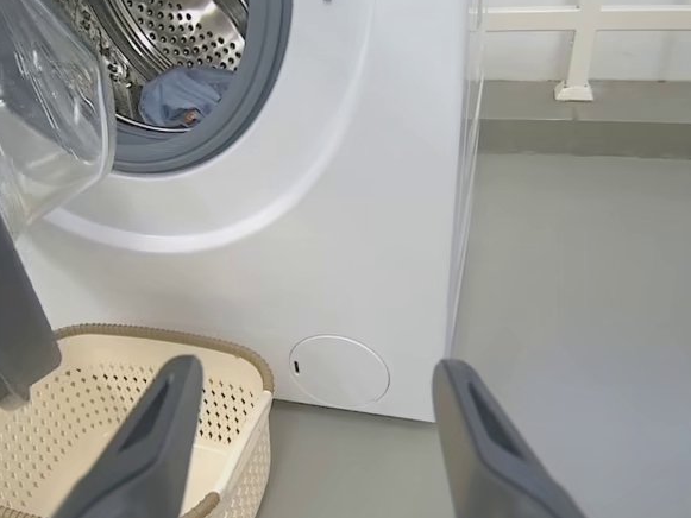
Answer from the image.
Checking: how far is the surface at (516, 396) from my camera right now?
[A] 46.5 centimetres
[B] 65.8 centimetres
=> B
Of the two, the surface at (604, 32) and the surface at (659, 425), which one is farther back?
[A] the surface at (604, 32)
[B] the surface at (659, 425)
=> A
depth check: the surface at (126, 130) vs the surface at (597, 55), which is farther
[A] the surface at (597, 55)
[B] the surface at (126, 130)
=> A
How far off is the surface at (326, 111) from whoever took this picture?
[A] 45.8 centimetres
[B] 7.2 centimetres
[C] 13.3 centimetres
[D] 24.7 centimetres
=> A
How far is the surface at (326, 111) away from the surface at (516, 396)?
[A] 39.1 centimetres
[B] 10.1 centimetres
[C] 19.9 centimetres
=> A
